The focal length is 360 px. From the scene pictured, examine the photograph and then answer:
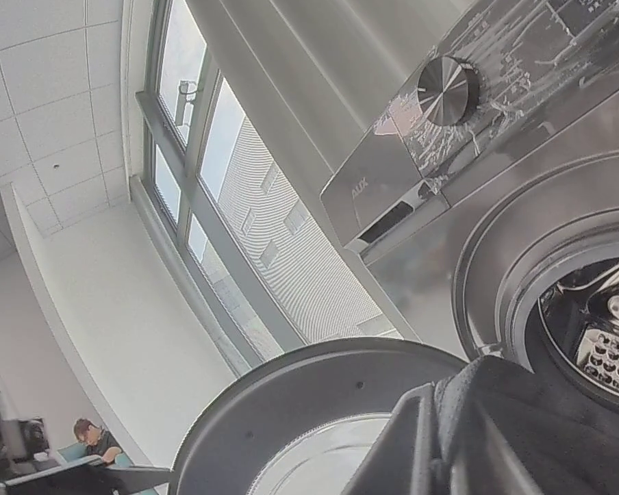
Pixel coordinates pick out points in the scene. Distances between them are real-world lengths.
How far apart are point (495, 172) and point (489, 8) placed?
134 millimetres

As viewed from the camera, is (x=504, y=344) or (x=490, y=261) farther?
(x=504, y=344)

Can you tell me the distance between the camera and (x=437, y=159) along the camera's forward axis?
0.30m

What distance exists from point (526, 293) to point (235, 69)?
1254 mm

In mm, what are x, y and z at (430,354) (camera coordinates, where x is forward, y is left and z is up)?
(396, -134, -129)

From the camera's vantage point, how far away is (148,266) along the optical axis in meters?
3.93

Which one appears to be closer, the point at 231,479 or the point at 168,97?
the point at 231,479

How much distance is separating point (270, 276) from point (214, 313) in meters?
1.50

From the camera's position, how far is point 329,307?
2.23 meters

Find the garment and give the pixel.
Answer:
[561,458]

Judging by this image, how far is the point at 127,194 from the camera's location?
407.8 cm

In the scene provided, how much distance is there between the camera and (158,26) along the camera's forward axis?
2.29m

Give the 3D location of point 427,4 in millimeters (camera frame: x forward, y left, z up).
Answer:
(638, -223, 531)

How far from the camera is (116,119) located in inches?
117.77

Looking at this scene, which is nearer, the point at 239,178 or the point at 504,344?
the point at 504,344

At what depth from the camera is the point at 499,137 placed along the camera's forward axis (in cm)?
24.0

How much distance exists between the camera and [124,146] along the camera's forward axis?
3.34 m

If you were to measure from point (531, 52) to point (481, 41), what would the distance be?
0.150 ft
